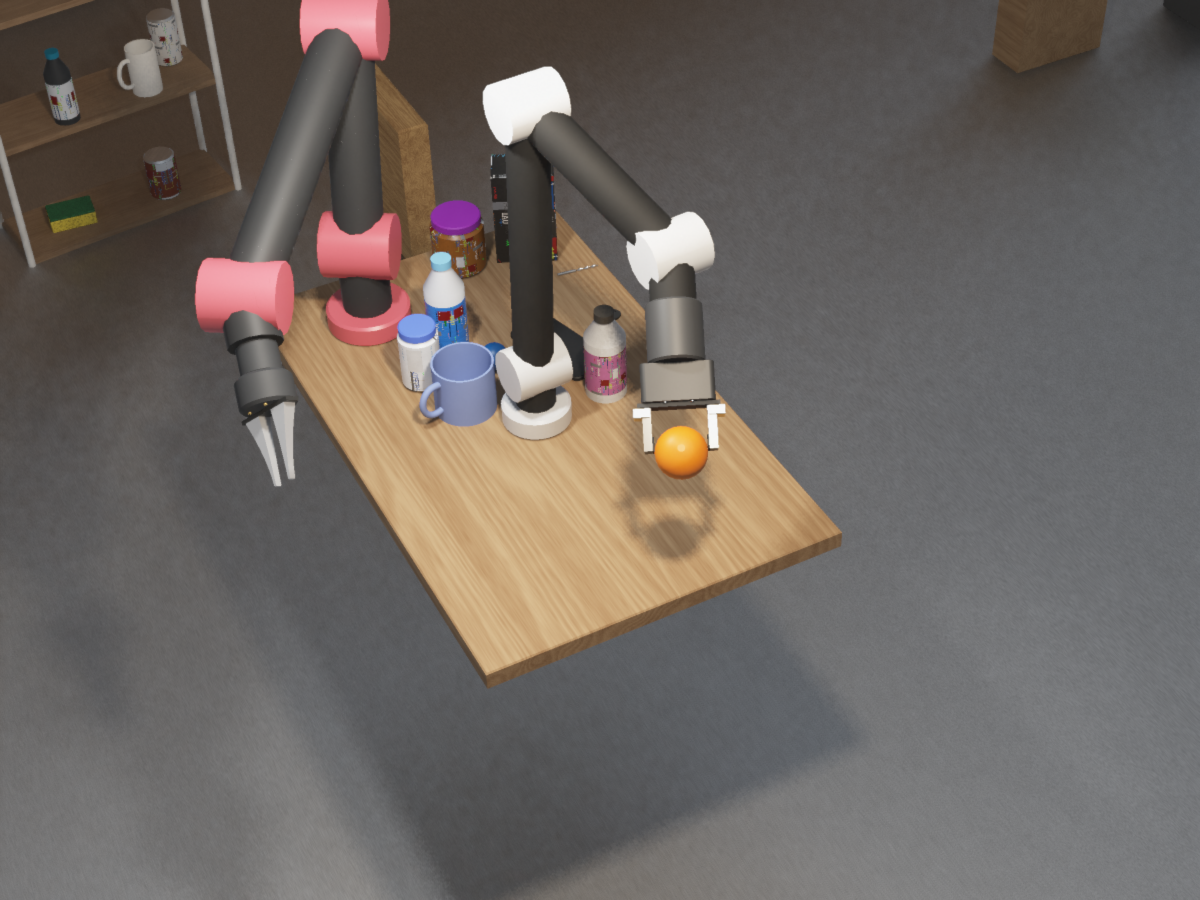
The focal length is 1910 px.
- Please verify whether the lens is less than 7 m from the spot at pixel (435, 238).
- Yes.
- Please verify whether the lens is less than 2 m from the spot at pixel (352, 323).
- No.
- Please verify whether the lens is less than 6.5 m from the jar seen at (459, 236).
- Yes.
